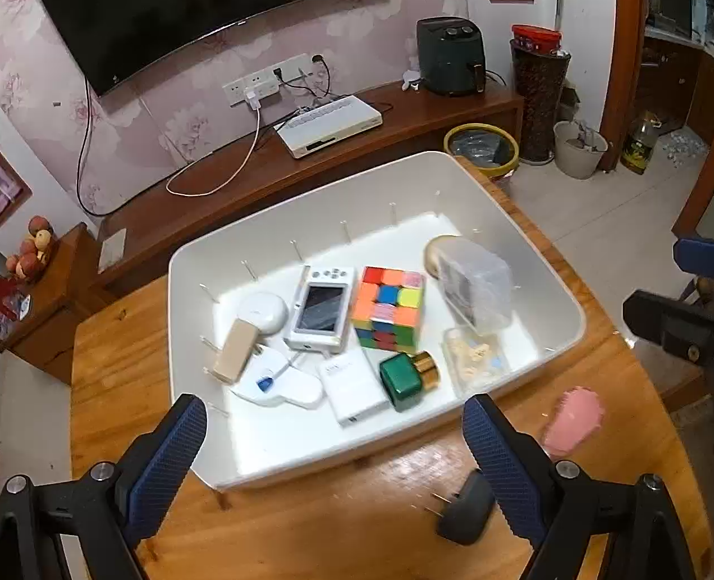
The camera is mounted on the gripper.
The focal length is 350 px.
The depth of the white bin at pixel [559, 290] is 22.8cm.
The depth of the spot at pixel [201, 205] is 98.4cm.
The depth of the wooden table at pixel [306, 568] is 21.1cm.
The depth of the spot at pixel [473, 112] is 103.9cm.
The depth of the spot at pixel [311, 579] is 20.5cm.
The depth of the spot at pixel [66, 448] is 95.2cm.
